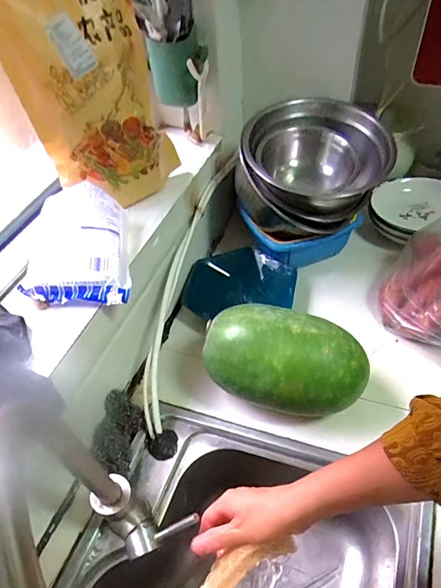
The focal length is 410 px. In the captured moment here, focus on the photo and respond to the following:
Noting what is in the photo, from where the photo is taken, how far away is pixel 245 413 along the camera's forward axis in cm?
61.6

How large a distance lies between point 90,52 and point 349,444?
24.04 inches

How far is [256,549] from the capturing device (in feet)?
1.24

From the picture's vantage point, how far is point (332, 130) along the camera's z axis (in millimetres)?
767

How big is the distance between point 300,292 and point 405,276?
19.4 centimetres

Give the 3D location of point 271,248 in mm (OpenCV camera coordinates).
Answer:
(97, -78, 773)

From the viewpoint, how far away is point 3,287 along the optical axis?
542mm

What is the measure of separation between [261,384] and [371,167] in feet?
1.42

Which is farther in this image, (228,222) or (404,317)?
(228,222)

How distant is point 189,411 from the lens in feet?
2.00

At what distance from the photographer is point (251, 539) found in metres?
0.38

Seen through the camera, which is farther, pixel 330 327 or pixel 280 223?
pixel 280 223

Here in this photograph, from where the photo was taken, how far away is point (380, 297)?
718 millimetres

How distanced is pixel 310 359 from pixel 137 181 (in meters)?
0.38

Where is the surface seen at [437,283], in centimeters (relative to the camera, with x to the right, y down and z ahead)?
(36.3, -1.3, 67.0)

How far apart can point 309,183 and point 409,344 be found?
343 mm

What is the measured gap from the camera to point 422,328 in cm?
65.7

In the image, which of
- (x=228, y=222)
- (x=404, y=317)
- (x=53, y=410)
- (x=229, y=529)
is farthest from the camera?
(x=228, y=222)

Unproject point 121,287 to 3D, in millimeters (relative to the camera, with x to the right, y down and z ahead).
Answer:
(-125, -3, 542)

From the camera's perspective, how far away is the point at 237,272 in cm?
78.5

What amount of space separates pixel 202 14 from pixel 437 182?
21.97 inches

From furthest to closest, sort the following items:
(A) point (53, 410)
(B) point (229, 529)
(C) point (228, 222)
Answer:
(C) point (228, 222)
(A) point (53, 410)
(B) point (229, 529)
